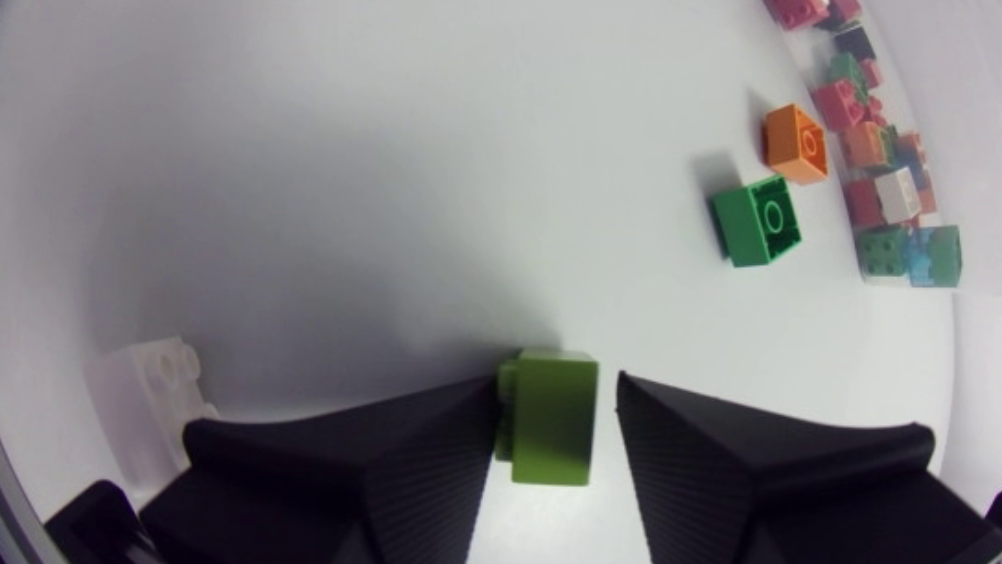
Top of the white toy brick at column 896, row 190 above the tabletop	54 mm
